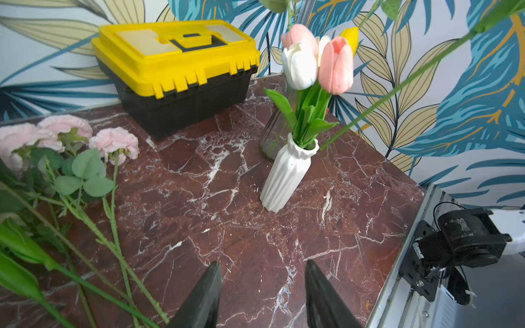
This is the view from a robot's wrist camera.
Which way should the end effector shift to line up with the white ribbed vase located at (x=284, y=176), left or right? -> Right
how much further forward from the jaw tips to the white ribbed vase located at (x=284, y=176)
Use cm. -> 21.6 cm
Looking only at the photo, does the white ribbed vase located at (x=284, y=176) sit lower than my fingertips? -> No
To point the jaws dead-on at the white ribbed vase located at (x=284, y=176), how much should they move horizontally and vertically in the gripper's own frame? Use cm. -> 3.9 cm right / 7.7 cm down
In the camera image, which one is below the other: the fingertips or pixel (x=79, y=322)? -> Pixel (x=79, y=322)
